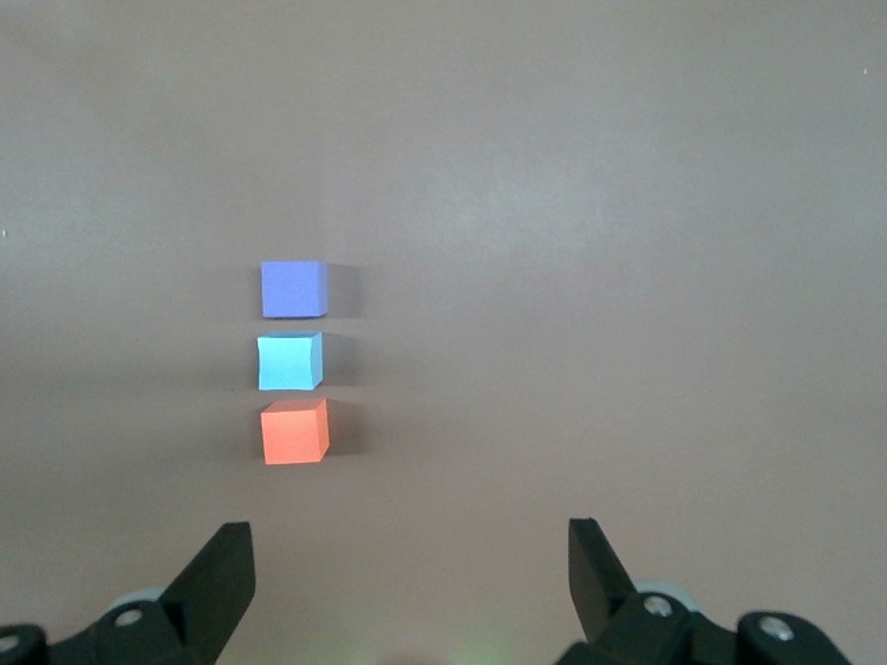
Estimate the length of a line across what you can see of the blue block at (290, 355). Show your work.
Physical size ≈ 6.1 cm
Edge pixels: (290, 333), (290, 388)
Size in pixels = 388 - 333 = 55 px
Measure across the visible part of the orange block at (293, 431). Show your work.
Physical size ≈ 7.3 cm
Edge pixels: (261, 433), (328, 429)
Size in pixels = √((328 - 261)² + (433 - 429)²) = 67 px
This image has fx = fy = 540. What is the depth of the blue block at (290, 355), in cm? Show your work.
Depth = focal length · physical size / size in pixels = 540 · 6.1 / 55 = 59.9 cm
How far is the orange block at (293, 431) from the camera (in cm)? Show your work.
Depth = focal length · physical size / size in pixels = 540 · 7.3 / 67 = 58.8 cm
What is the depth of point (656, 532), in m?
0.691
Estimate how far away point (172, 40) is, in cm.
60.2
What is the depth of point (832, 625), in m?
0.715
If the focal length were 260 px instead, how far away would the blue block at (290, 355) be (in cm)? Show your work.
Depth = focal length · physical size / size in pixels = 260 · 6.1 / 55 = 28.8 cm
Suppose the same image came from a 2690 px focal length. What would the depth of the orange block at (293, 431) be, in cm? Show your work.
Depth = focal length · physical size / size in pixels = 2690 · 7.3 / 67 = 293.1 cm
